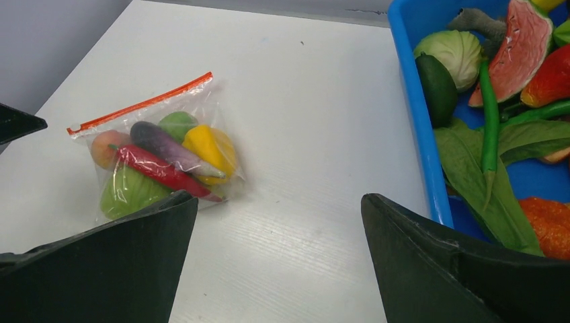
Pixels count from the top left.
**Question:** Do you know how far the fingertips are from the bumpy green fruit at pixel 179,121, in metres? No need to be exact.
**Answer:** 0.36 m

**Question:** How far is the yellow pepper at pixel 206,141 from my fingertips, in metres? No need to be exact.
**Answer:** 0.30 m

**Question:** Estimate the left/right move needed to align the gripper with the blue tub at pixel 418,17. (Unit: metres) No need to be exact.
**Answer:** 0.20 m to the right

